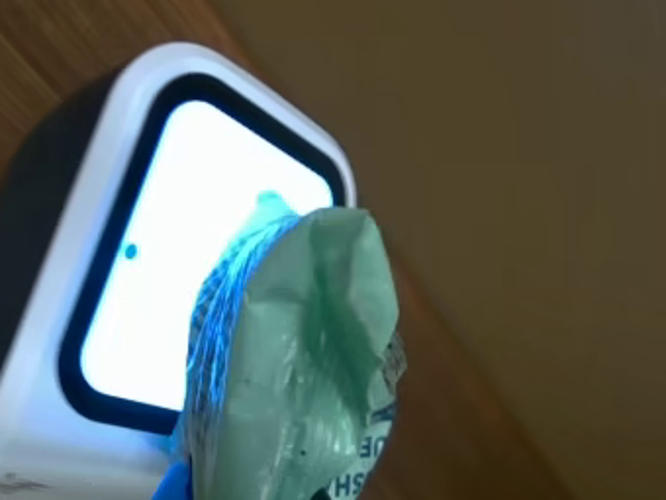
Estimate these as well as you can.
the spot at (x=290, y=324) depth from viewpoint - 7.4 cm
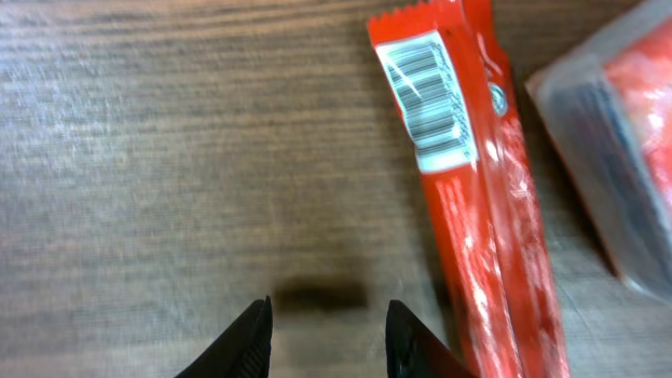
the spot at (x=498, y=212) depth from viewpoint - 8.9 cm
